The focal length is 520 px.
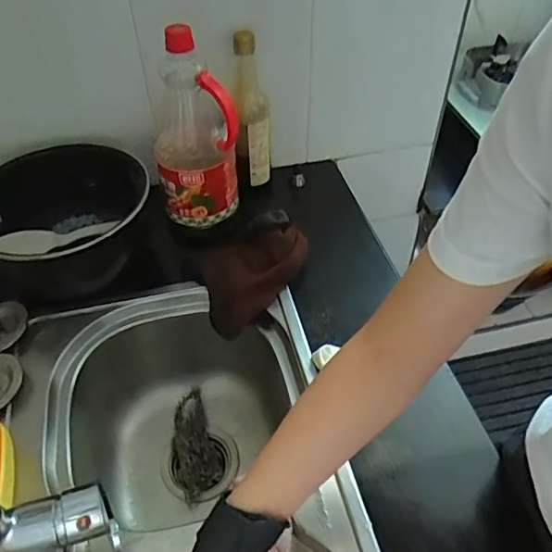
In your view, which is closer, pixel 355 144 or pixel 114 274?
pixel 114 274

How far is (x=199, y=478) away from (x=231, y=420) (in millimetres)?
106

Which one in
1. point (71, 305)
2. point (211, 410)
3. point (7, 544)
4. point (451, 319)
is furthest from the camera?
point (211, 410)

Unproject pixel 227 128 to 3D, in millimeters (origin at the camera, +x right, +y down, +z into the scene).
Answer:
(-64, -194, 686)

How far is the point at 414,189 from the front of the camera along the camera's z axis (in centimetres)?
106.2

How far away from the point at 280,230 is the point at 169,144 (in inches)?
7.87

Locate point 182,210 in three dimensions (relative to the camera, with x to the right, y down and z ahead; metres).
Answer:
(-0.131, -0.092, 0.735)

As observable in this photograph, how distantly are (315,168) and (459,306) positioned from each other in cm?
60.6

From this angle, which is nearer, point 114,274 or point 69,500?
point 69,500

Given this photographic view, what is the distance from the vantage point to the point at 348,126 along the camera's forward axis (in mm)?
917

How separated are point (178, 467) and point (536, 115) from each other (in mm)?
627

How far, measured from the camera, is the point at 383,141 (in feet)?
3.231

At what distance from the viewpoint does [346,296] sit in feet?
2.308

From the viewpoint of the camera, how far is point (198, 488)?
709 mm

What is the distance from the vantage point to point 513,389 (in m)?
0.643

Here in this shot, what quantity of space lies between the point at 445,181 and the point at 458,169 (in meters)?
0.034

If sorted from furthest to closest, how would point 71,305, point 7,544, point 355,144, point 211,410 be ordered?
point 355,144 > point 211,410 > point 71,305 > point 7,544

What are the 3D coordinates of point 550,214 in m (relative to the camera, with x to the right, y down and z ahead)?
(0.154, -0.034, 0.292)

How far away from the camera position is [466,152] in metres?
1.012

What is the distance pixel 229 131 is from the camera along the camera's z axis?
69.3 centimetres

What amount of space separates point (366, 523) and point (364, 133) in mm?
672

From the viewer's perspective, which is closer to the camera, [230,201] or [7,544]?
[7,544]

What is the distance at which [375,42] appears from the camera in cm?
85.9
